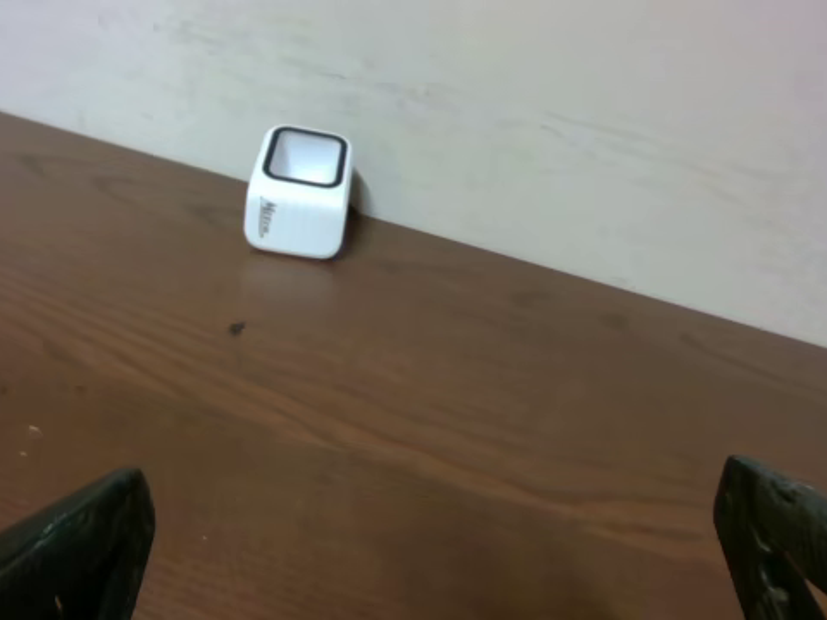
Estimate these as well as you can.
Find the distance between the white scanner and the camera.
A) 81 cm B) 49 cm C) 133 cm
B
Does the white scanner stretch wider than 5 cm?
A) No B) Yes
B
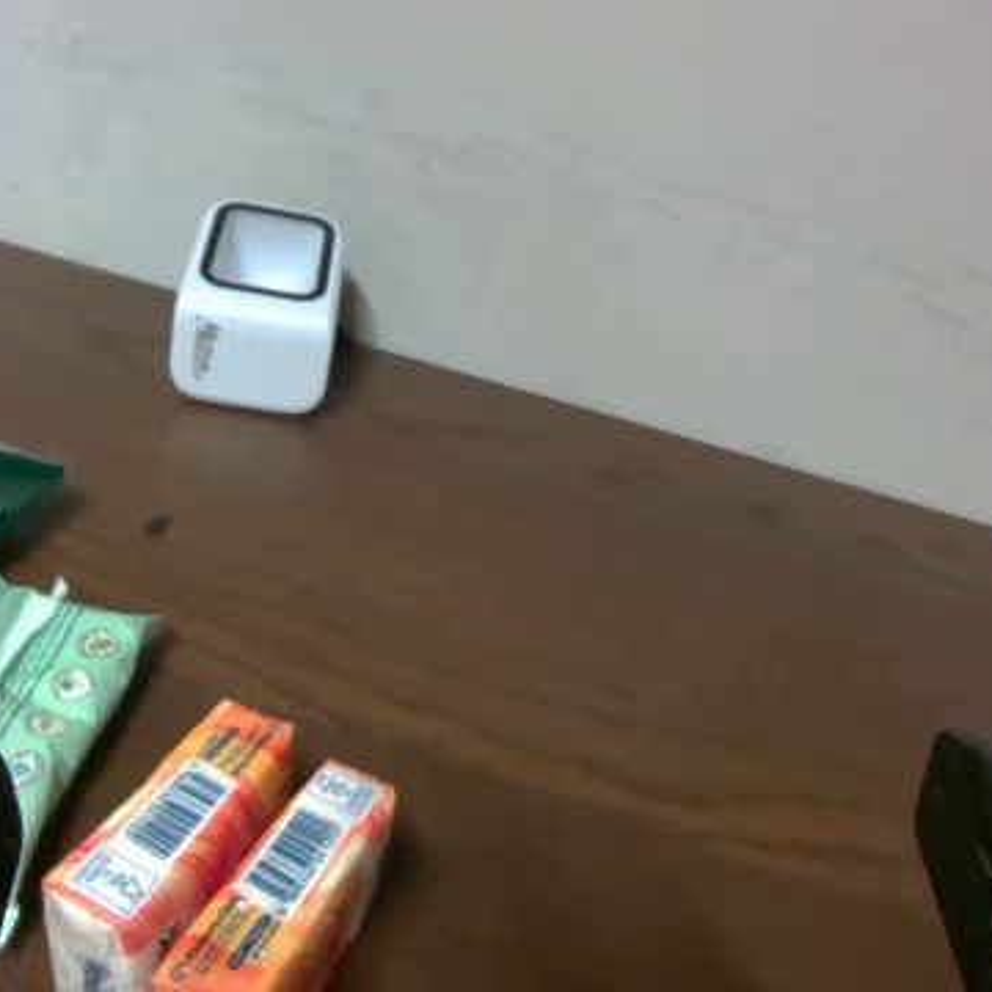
Find the distance between the scanner and the camera.
A) 72 cm B) 49 cm
B
Does the scanner stretch wider than 12 cm?
A) Yes B) No
B
